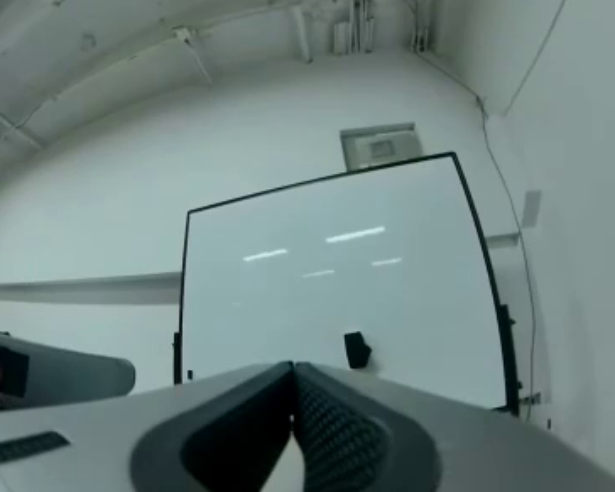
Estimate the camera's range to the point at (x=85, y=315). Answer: 1.38 m
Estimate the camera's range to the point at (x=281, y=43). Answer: 1.62 m
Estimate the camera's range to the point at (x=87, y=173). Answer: 1.69 m
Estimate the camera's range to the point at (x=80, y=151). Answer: 1.82 m
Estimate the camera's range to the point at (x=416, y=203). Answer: 0.87 m
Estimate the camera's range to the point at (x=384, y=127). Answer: 1.43 m
